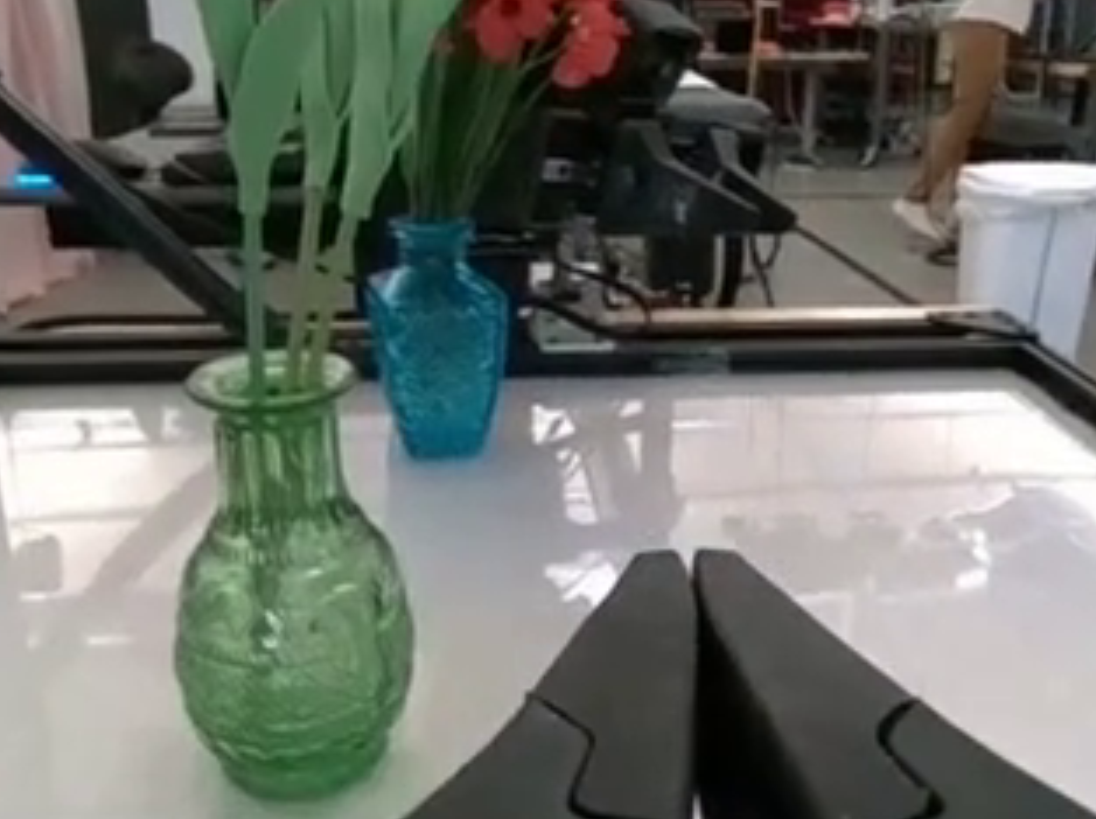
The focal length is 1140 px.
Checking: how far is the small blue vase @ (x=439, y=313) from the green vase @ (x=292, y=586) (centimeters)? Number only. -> 28.5
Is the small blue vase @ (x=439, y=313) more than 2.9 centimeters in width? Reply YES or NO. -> YES
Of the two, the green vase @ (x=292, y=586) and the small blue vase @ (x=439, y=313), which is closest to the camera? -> green vase
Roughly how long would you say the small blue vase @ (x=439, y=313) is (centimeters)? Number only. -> 12.8
